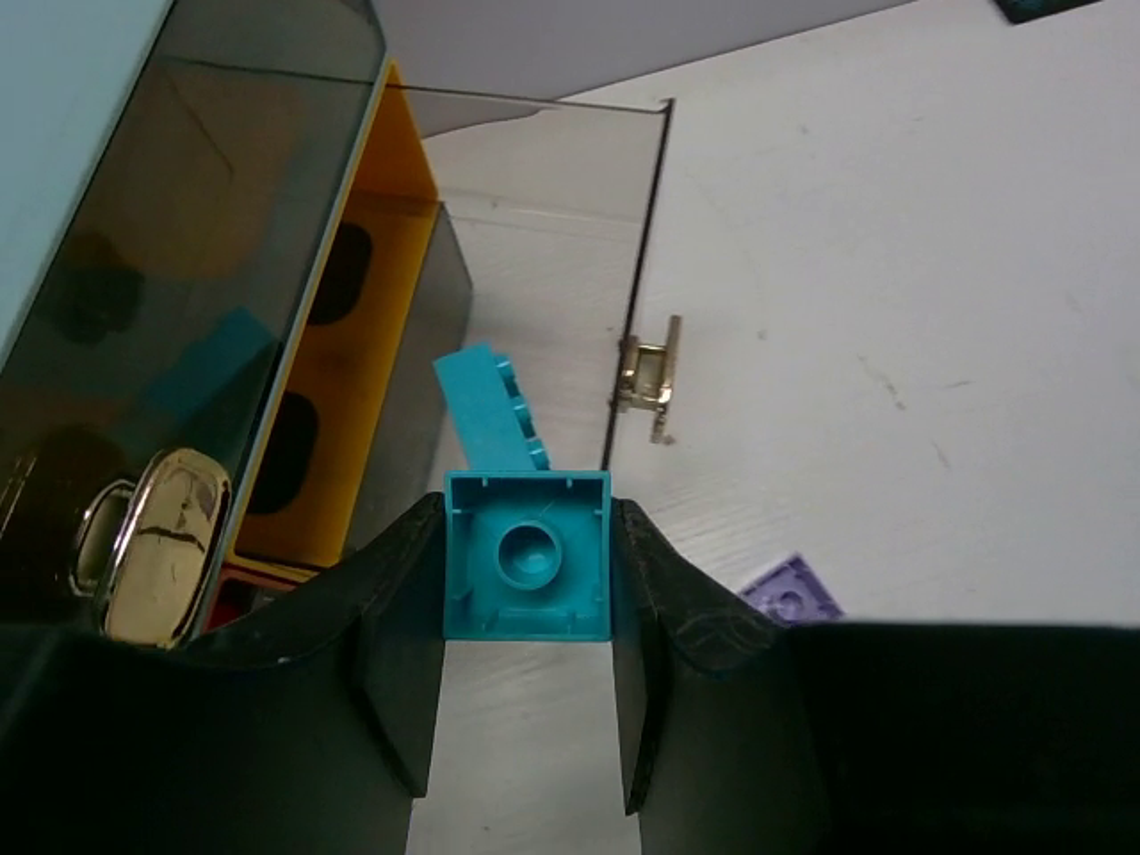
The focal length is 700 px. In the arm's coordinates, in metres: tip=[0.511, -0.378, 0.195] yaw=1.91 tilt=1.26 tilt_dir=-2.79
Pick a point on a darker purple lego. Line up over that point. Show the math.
Darker purple lego: at (789, 595)
Going straight down, the gripper lands at: (531, 512)
Offset right in the image ~ 0.096 m
Offset up in the image ~ 0.004 m
Image right, in the arm's axes = (cos(yaw), sin(yaw)) = (cos(1.91), sin(1.91)) = (-0.333, 0.943)
Image up, in the arm's axes = (-sin(yaw), cos(yaw)) = (-0.943, -0.333)
Move = offset right * image right + offset up * image up = 0.096 * (-0.333, 0.943) + 0.004 * (-0.943, -0.333) = (-0.036, 0.089) m
Goal = tip + move = (0.511, -0.378) + (-0.036, 0.089) = (0.475, -0.289) m
Length of the move = sqrt((-0.036)**2 + 0.089**2) = 0.096 m
Lined up before moving (within 0.02 m)? 0.096 >= 0.02, so no
